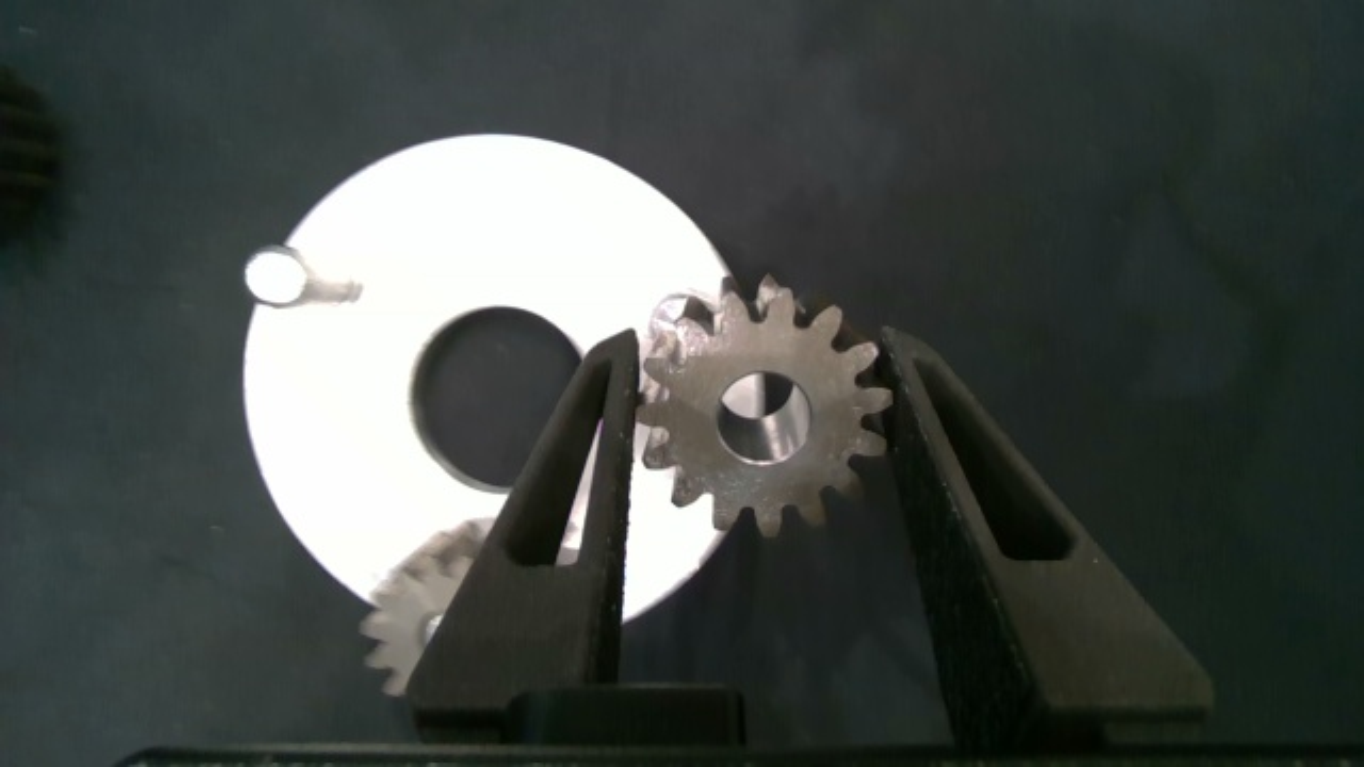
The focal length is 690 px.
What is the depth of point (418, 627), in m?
0.164
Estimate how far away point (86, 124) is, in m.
0.184
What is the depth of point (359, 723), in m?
0.202
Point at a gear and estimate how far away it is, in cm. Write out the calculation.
Position in the image: (759, 457)
Endpoints: (655, 347), (847, 458)
Size in pixels = √((847 − 655)² + (458 − 347)²) = 222 px
True size ≈ 3.5 cm
Depth = focal length × true size ÷ size in pixels = 690 × 3.5 ÷ 222 = 10.9 cm
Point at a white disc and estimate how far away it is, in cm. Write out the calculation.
Position in the image: (484, 222)
Endpoints: (273, 497), (600, 158)
Size in pixels = √((600 − 273)² + (497 − 158)²) = 471 px
True size ≈ 12.7 cm
Depth = focal length × true size ÷ size in pixels = 690 × 12.7 ÷ 471 = 18.6 cm
